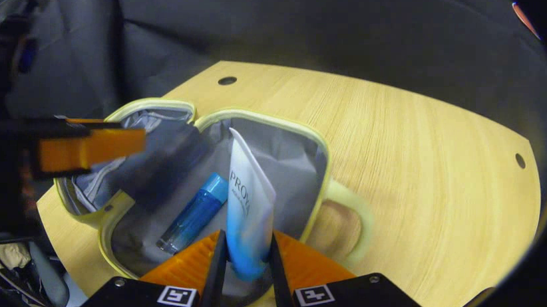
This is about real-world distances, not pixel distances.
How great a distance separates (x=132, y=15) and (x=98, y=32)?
0.509 feet

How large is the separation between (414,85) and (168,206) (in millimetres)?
573

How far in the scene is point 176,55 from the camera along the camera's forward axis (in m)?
0.643

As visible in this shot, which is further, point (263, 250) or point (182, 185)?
point (182, 185)

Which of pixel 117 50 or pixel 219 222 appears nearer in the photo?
pixel 219 222

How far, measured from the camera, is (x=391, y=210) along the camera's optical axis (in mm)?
260

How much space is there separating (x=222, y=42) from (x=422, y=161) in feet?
2.012

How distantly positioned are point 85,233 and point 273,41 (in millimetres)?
635

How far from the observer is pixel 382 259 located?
21.2cm

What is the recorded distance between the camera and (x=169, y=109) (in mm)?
359

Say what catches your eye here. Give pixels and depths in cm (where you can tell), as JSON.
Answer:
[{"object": "blue bottle", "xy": [195, 214], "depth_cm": 24.0}, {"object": "white-and-blue tube", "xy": [247, 207]}, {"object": "loop handle", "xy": [363, 212], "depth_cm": 20.7}, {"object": "wooden table", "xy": [415, 161], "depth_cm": 31.3}]

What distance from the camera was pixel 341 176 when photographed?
12.15 inches

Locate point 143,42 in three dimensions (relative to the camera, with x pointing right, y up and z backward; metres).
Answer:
(-0.493, 0.492, -0.609)

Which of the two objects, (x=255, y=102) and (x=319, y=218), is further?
(x=255, y=102)

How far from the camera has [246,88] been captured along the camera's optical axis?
50.5 centimetres

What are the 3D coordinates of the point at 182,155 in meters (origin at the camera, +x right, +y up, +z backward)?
(-0.128, -0.005, -0.282)

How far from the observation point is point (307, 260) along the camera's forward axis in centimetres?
10.7

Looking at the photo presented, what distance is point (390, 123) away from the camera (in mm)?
380
